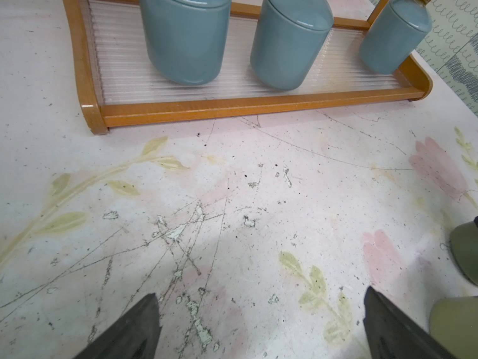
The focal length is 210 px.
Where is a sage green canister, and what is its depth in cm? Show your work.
Position in the image: (184, 25)
Edges: (146, 42), (225, 42)
Size in pixels = 225 - 146 = 79 px
True size ≈ 7.0 cm
Distance = focal length * true size / size in pixels = 210 * 7.0 / 79 = 18.6 cm
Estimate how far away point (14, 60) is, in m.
0.195
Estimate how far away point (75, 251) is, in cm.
15.1
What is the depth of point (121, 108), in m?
0.182
